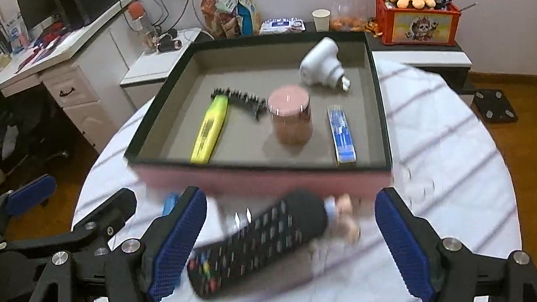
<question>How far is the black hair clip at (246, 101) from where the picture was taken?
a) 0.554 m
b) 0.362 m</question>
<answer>b) 0.362 m</answer>
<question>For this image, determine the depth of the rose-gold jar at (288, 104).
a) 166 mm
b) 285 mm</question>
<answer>b) 285 mm</answer>
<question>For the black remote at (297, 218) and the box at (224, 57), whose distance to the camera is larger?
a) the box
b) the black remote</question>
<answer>a) the box</answer>
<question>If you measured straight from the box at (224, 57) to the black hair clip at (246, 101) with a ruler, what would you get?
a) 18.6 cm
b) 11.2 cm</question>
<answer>b) 11.2 cm</answer>
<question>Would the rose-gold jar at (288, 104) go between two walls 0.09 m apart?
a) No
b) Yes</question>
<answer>b) Yes</answer>
